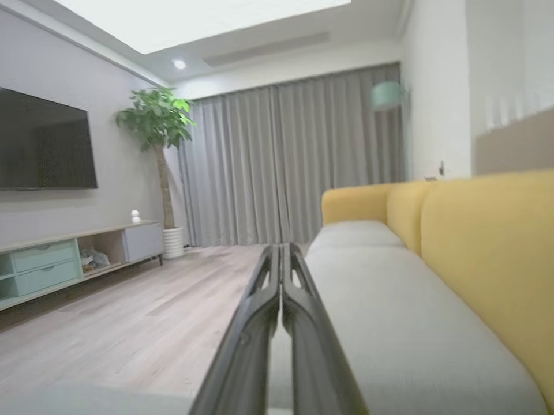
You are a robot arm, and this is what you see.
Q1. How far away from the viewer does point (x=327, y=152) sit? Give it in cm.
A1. 357.6 centimetres

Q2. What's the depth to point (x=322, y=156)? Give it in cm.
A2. 359.1 centimetres

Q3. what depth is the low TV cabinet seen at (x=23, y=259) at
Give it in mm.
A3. 1744 millimetres

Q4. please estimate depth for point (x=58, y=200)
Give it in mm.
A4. 2352 millimetres

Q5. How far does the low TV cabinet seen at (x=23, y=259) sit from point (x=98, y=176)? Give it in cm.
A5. 119.1 centimetres

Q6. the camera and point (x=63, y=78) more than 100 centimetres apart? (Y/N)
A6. Y

